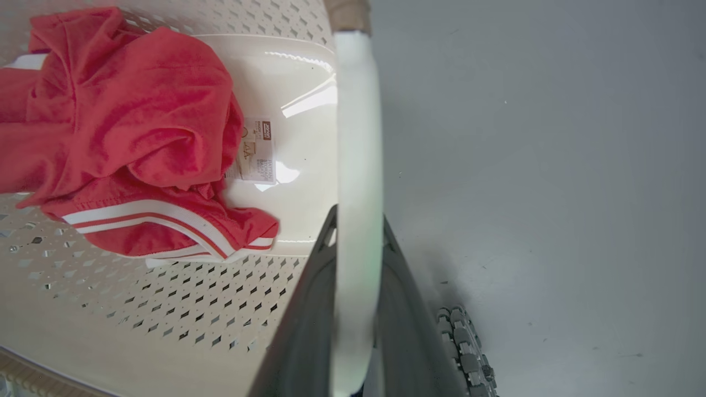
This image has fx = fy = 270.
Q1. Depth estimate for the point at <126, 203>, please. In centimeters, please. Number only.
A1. 21

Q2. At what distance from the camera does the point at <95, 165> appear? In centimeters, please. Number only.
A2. 19

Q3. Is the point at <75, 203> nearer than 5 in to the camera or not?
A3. No.

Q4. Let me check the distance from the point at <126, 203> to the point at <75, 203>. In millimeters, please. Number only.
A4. 35

